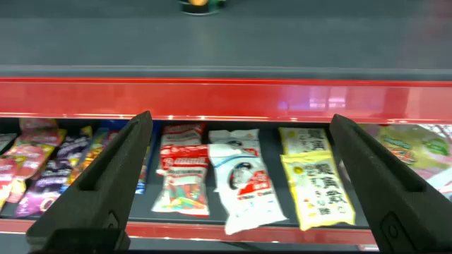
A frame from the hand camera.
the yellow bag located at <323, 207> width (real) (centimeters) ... 10.5
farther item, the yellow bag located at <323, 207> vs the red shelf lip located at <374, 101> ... yellow bag
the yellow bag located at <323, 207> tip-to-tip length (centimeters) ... 15.3
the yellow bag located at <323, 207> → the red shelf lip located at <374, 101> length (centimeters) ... 30.5
